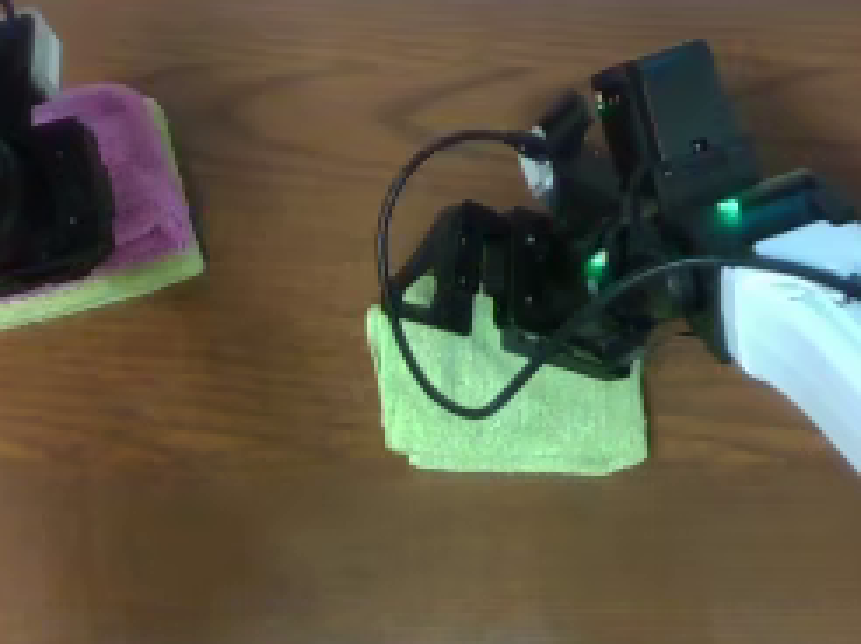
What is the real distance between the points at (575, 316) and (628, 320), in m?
0.029
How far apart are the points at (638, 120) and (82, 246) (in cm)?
26.7
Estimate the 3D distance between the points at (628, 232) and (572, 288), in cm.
4.0
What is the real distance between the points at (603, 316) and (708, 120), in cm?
11.8
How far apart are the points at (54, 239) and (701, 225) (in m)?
0.300
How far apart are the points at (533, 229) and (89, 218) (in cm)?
22.4
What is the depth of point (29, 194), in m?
0.727
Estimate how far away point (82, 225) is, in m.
0.743
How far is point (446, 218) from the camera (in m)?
0.823
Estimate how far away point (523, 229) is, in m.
0.817
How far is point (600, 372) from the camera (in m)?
0.881
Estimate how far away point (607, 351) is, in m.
0.859
